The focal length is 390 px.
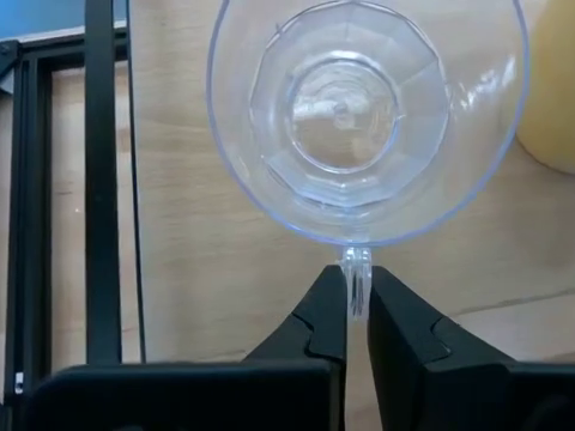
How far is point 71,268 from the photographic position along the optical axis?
0.34 metres

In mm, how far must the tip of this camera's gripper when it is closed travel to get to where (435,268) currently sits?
69

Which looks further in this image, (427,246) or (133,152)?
(133,152)

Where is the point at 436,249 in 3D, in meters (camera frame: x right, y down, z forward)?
(0.065, 0.015, 0.163)

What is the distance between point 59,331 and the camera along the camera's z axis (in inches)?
12.91

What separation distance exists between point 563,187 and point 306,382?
0.18 metres

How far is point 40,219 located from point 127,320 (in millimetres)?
255

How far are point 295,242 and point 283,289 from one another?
21mm

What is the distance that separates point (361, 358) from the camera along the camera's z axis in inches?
6.66

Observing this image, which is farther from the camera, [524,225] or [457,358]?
[524,225]

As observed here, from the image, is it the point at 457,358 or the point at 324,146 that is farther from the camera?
the point at 324,146

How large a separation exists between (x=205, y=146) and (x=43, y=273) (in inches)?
9.22

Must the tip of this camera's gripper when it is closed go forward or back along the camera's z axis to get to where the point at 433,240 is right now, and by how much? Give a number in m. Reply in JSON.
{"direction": "forward", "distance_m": 0.057}

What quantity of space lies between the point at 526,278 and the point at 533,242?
16 millimetres

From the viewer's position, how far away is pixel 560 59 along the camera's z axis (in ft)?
0.40

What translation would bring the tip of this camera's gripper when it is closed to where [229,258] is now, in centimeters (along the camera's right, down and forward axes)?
(-4.6, -0.1, 6.7)

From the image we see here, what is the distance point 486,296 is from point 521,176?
5.7cm

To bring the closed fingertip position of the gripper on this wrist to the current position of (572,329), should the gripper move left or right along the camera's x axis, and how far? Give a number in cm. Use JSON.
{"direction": "right", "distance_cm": 20.0}

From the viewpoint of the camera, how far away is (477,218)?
6.46 inches

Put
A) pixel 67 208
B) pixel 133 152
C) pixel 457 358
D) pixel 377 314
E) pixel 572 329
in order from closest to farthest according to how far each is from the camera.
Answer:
pixel 457 358, pixel 377 314, pixel 133 152, pixel 572 329, pixel 67 208

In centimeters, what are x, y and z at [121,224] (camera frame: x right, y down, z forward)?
(-6.2, 0.3, 15.3)

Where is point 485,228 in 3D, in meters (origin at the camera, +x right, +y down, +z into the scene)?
(0.087, 0.006, 0.163)

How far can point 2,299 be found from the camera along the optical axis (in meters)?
0.34

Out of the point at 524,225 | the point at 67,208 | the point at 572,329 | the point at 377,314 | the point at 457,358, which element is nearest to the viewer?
the point at 457,358

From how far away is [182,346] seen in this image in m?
0.17

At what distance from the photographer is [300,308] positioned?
78 millimetres

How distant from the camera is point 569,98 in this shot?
0.410 feet
